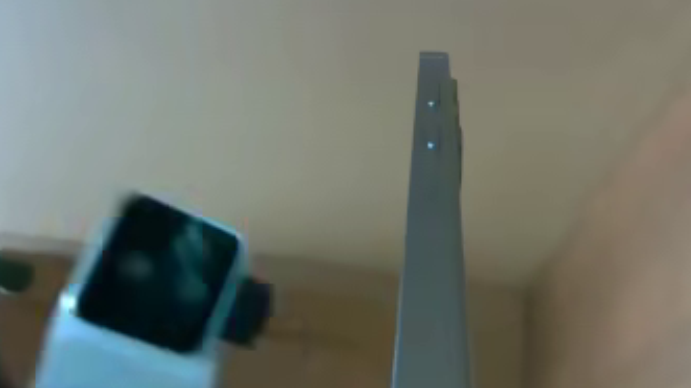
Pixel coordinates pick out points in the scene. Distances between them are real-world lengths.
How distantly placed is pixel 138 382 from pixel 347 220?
666mm

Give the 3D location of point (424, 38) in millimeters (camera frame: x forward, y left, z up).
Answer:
(573, -69, 133)

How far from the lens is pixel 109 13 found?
61.0 cm

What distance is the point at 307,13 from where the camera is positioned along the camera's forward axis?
57.2 cm

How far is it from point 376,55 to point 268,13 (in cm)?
9.9

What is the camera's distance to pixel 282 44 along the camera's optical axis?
61.0 cm

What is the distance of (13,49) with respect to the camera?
675mm

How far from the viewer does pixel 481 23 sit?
549 millimetres

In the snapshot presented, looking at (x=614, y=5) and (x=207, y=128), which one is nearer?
(x=614, y=5)

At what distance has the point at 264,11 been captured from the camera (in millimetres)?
579

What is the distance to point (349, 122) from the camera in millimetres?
690

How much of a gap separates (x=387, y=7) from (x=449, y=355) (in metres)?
0.50

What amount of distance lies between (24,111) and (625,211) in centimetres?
64.6

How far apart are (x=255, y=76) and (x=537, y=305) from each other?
539mm

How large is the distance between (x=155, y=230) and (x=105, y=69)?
50.8cm

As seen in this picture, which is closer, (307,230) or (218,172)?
(218,172)

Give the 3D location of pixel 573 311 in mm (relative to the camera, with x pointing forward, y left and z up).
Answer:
(797, -278, -144)

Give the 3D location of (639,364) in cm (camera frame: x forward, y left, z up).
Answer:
(60.6, -27.6, -16.0)

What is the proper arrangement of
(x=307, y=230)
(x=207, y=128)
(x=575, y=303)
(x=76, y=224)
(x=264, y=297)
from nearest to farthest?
(x=264, y=297) < (x=207, y=128) < (x=575, y=303) < (x=307, y=230) < (x=76, y=224)

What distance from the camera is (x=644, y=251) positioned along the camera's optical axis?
62.7 cm

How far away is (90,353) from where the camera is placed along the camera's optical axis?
208 millimetres

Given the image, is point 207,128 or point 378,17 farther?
point 207,128

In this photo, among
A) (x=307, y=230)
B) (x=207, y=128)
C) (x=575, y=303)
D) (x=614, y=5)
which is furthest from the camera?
(x=307, y=230)
